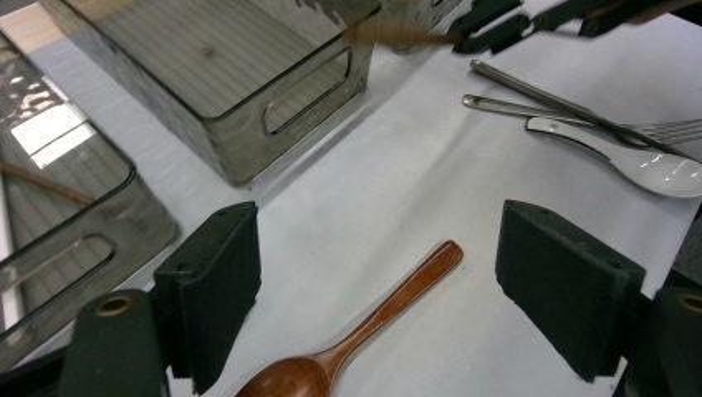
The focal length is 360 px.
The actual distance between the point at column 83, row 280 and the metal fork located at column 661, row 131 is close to 17.6 inches.
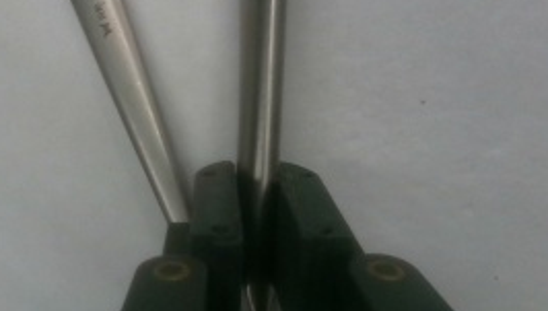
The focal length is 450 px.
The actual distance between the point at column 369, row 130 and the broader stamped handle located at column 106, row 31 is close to 2.7 inches.
